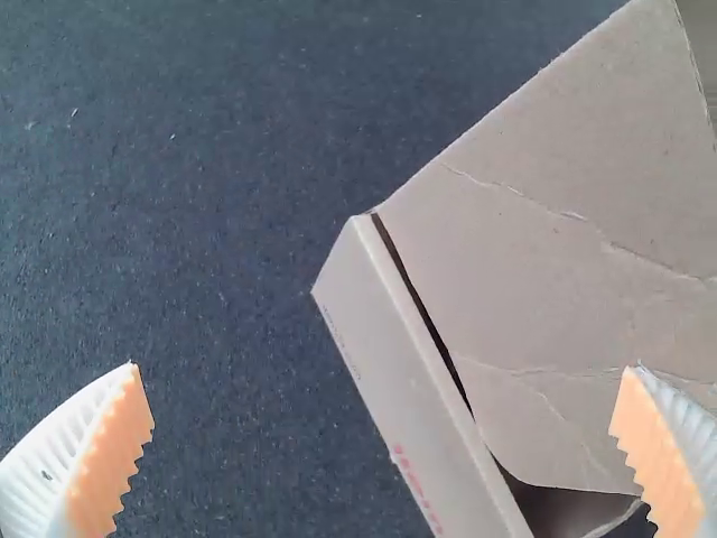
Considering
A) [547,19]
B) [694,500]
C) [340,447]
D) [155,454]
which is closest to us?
[694,500]

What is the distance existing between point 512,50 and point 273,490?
268 mm

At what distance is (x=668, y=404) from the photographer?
0.108 metres

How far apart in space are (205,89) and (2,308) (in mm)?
145

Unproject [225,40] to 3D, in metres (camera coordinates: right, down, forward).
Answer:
(-0.083, -0.124, 0.289)

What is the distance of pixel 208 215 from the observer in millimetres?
260

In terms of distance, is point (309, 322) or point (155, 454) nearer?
point (155, 454)

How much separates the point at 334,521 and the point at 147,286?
0.411ft

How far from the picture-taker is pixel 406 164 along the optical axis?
0.958 ft

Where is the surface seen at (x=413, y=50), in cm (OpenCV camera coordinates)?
(1.5, -12.4, 31.5)

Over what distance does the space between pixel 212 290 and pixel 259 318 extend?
2.3cm

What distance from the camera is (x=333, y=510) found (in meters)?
0.237

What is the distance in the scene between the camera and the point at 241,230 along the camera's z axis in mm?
262

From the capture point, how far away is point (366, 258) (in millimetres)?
201

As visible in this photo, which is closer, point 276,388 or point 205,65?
point 276,388

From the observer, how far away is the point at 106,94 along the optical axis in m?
0.264

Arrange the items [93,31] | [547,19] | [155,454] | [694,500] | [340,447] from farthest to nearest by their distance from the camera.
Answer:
[547,19] → [93,31] → [340,447] → [155,454] → [694,500]

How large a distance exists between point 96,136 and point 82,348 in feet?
0.332

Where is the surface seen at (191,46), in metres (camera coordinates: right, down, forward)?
(-0.101, -0.120, 0.283)

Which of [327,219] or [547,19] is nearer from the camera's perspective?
[327,219]

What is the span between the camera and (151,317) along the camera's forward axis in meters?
0.241

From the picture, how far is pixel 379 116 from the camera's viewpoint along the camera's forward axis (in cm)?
29.6

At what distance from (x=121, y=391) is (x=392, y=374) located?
0.120 meters
